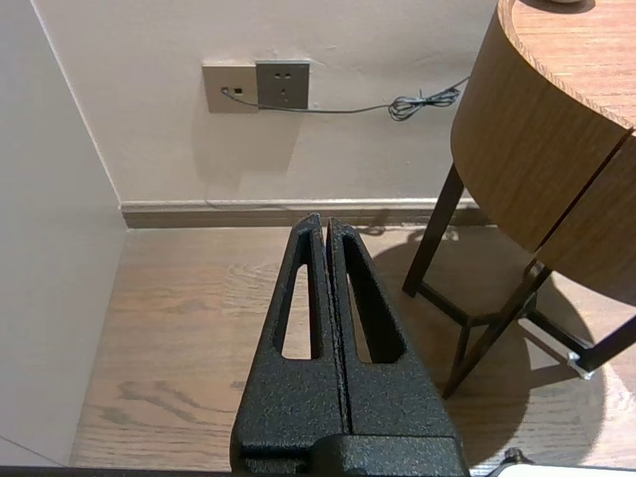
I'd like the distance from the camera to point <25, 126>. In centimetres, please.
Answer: 59.5 cm
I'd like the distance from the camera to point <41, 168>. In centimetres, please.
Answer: 63.9 cm
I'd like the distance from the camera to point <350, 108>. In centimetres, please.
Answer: 83.2 cm
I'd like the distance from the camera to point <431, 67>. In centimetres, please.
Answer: 76.5 cm
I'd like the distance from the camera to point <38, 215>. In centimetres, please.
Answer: 63.3 cm
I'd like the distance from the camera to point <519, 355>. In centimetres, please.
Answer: 92.9 cm
